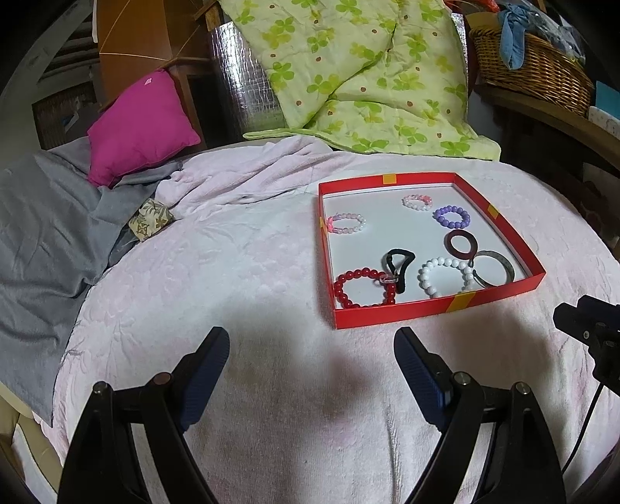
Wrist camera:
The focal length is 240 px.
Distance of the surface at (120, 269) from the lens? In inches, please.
Approximately 15.1 inches.
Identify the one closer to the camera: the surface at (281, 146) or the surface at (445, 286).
The surface at (445, 286).
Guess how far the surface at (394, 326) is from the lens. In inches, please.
Approximately 8.4 inches.
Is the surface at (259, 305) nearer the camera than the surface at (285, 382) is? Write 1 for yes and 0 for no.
0
